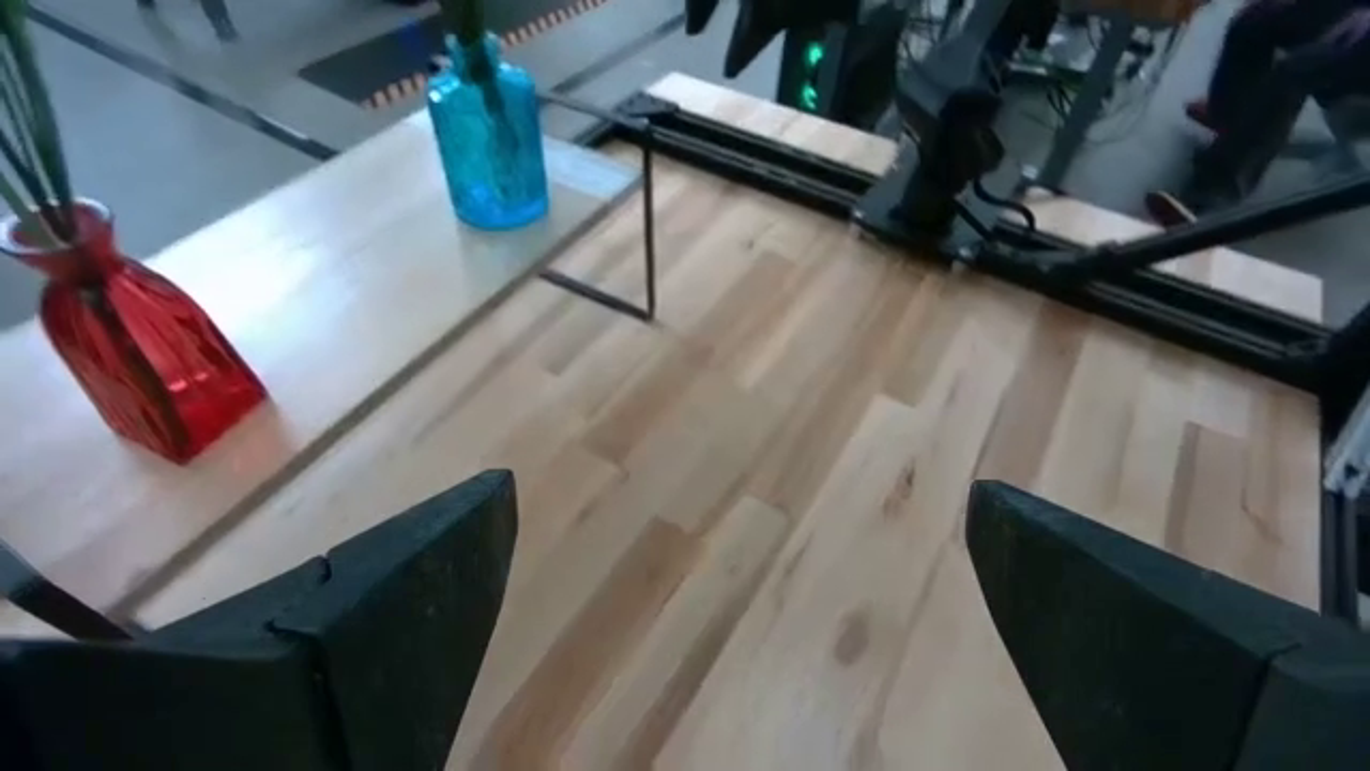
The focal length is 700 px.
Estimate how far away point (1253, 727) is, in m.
0.061
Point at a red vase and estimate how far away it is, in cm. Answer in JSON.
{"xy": [168, 382], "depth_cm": 30.4}
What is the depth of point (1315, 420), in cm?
56.0
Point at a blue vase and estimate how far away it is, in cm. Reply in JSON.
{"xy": [482, 97], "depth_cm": 39.9}
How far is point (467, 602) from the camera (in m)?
0.087
